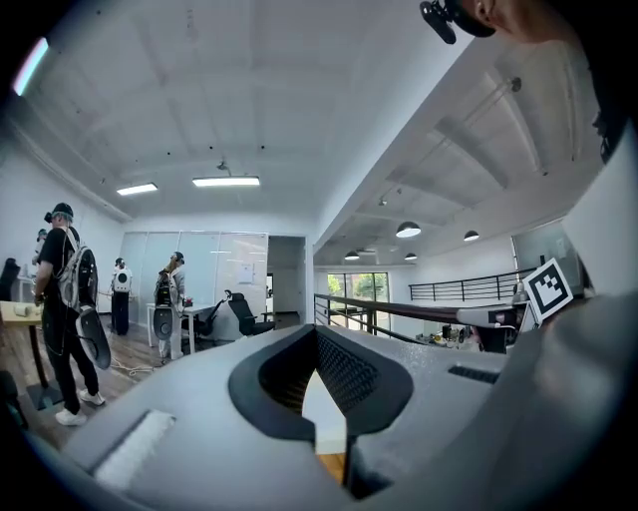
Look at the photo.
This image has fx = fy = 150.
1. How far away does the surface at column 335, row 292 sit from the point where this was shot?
around 6.67 m
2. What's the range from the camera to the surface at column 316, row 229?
around 3.50 m
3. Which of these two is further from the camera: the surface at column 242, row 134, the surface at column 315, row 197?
the surface at column 315, row 197
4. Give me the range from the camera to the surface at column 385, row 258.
around 5.61 m
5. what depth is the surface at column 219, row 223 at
around 3.09 m
